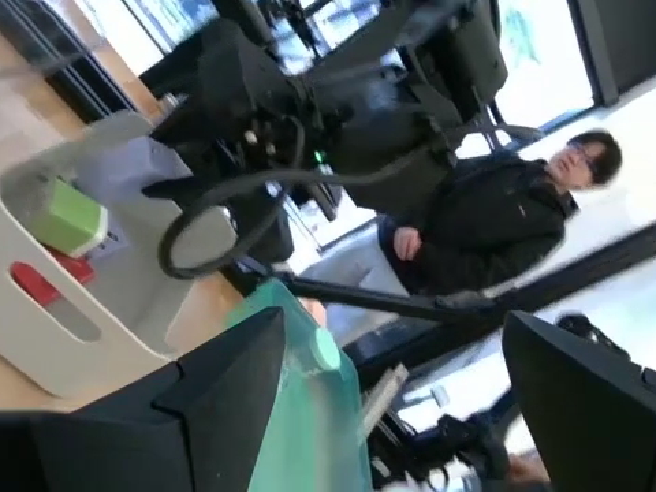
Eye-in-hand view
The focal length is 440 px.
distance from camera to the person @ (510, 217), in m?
1.329 m.
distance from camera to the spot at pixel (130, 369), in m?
0.265 m.
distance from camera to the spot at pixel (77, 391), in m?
0.278 m.
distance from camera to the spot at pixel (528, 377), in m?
0.089 m.
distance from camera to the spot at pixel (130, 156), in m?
0.329 m.
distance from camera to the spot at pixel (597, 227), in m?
2.820 m.
